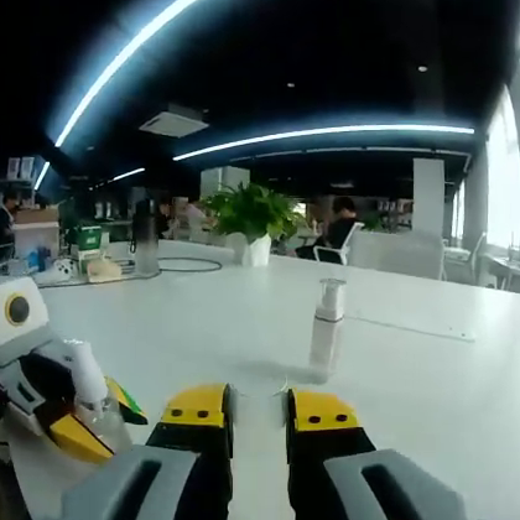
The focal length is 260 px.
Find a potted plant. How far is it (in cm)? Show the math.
Position in the image: (251, 217)
Endpoints: (228, 237), (286, 197)
Apparent size = √((286 − 228)² + (237 − 197)²) = 70 px
Real size ≈ 27.0 cm
Depth = focal length × real size / apparent size = 260 × 27.0 / 70 = 100.3 cm
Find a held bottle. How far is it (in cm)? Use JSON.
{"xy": [89, 384], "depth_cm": 12.0}
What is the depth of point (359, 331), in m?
0.440
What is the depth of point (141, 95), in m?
2.813
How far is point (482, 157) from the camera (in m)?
3.035
